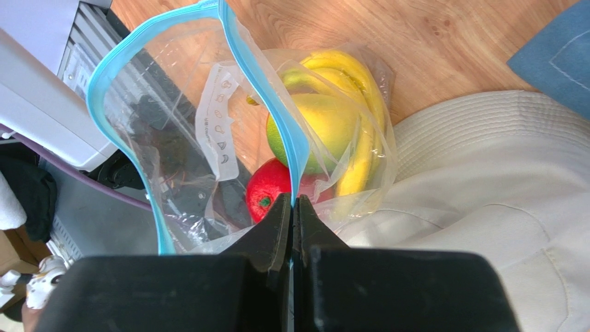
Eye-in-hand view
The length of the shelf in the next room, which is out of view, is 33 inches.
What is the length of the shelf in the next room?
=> The shelf in the next room is 33 inches long.
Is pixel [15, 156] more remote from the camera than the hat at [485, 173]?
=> yep
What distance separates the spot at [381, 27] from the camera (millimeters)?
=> 300 millimeters
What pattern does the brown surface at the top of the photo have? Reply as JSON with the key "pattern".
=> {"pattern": "wood grain"}
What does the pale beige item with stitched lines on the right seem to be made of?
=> It seems to be made of fabric.
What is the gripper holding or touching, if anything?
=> The gripper seems to be holding the blue edge of a clear plastic bag.
